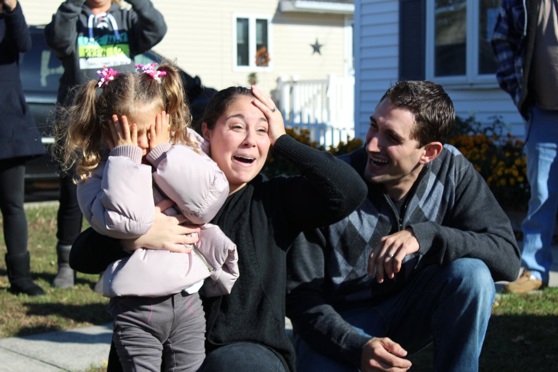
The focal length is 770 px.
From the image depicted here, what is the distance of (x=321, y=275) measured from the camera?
3.05 m

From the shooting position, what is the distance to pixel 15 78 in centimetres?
531

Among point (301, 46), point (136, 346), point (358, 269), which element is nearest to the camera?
point (136, 346)

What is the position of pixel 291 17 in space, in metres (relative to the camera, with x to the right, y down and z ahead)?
(0.40, -5.19, 23.91)

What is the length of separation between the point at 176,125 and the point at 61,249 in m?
3.25

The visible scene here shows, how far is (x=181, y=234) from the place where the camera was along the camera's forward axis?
102 inches

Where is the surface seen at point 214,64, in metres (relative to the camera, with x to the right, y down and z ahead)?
(-1.86, -3.48, 22.19)

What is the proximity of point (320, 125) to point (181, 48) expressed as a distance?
30.3ft

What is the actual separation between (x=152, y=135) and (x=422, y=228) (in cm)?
103

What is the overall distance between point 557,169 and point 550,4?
3.68 ft

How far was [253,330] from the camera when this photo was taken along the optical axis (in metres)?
2.67

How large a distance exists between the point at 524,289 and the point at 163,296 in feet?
10.8

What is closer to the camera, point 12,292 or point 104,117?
point 104,117

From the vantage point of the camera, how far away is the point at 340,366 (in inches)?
114

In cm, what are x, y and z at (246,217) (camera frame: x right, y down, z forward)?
(-12, 11, 276)

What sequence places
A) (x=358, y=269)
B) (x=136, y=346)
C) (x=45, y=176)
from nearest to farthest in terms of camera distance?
(x=136, y=346)
(x=358, y=269)
(x=45, y=176)

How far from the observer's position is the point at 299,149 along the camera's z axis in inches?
105

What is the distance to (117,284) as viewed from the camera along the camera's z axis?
98.3 inches

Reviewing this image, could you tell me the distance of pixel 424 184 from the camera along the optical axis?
312 cm

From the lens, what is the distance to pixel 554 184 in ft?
17.2

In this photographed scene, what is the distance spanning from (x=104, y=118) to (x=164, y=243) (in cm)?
49

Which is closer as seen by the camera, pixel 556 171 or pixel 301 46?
pixel 556 171

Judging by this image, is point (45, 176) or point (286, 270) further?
point (45, 176)
